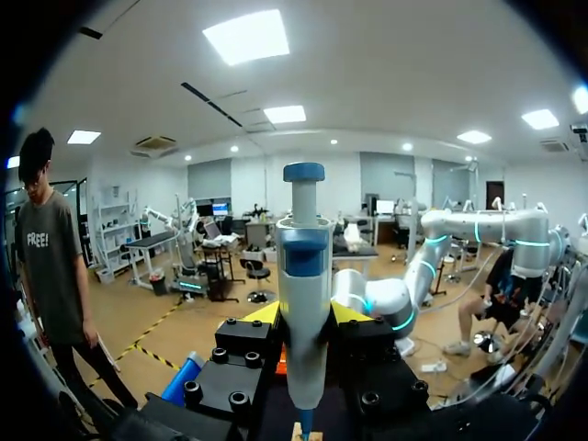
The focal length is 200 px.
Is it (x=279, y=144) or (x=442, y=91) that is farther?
(x=279, y=144)

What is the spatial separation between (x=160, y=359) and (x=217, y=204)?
16.260ft

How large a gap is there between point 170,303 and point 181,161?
422.5 centimetres

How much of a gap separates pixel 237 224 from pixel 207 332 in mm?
3696

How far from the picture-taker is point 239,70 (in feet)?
4.506

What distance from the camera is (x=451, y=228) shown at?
0.524 metres

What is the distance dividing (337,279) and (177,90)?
95.81 inches

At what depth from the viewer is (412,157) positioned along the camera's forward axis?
489.6cm

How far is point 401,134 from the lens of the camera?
10.729 feet

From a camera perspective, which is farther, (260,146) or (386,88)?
(260,146)

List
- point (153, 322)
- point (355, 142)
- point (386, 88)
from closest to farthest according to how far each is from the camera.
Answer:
point (153, 322), point (386, 88), point (355, 142)

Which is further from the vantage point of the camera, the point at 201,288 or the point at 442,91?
the point at 201,288

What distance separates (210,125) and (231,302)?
2.863 meters

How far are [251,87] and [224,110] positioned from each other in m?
0.740

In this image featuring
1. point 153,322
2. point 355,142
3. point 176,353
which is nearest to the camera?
point 176,353

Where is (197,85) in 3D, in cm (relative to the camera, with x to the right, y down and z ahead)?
(-115.2, -157.6, 146.7)

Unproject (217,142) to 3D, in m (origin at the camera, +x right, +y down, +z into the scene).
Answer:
(-1.774, -1.793, 3.472)

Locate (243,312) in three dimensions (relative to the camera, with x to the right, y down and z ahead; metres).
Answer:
(-0.698, 0.983, 2.081)

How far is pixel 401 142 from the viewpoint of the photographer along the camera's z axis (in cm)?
372.9

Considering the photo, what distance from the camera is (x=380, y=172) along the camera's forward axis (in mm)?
5052

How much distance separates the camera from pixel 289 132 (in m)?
3.438

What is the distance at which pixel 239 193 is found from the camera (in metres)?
5.411

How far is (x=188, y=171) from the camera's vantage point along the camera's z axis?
17.627ft
